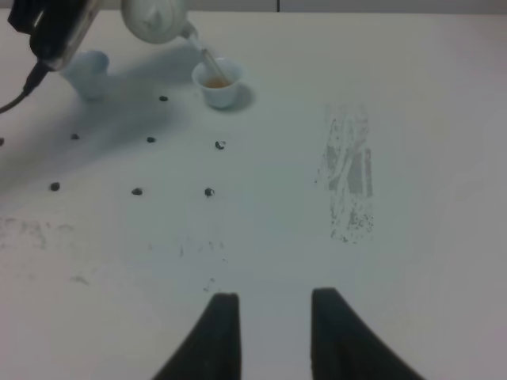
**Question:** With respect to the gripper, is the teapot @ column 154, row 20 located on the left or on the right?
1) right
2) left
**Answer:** 2)

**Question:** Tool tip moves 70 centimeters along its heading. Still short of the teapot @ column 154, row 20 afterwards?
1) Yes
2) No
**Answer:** 2)

